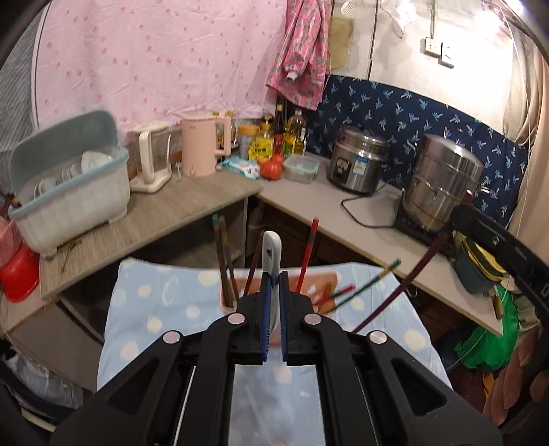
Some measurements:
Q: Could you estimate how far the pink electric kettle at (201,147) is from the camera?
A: Approximately 71.0 centimeters.
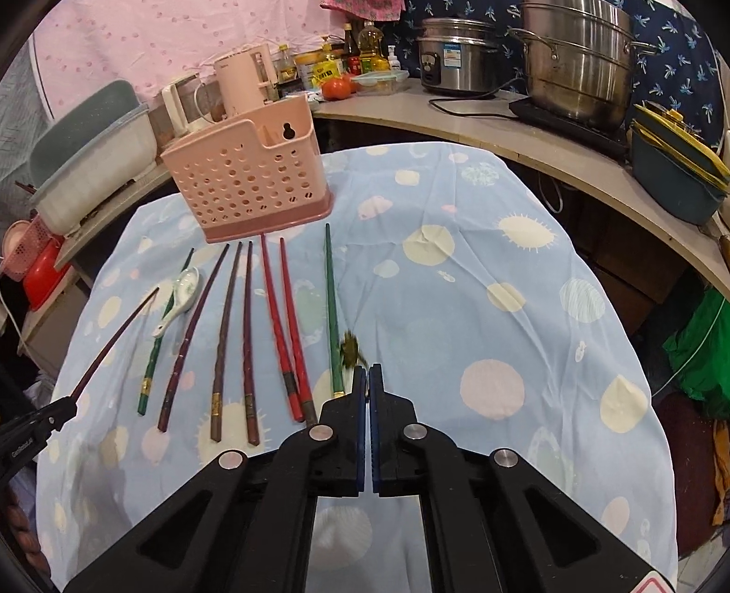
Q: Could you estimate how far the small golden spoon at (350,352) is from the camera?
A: Approximately 21.7 centimeters.
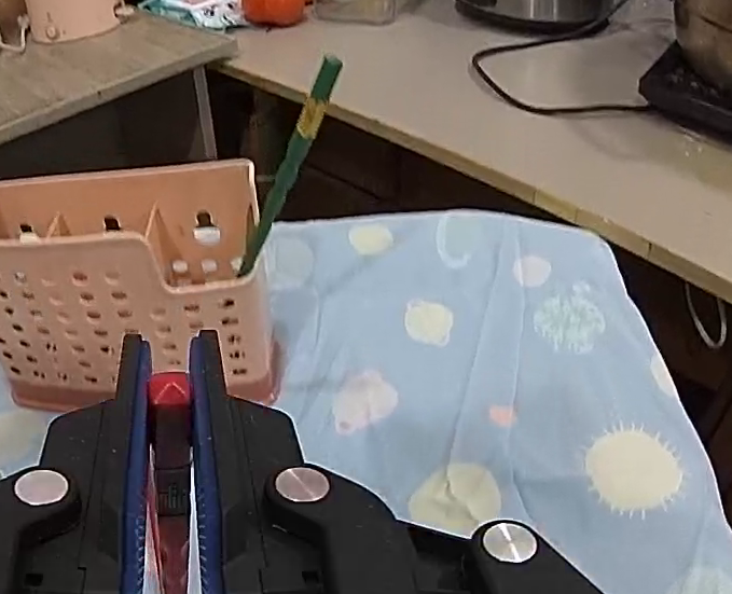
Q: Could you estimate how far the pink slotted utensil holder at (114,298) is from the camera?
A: Approximately 35.0 centimeters.
